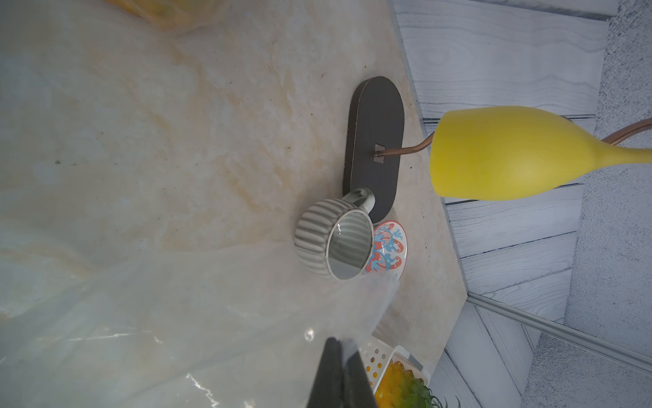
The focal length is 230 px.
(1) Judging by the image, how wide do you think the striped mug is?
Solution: 4.1 in
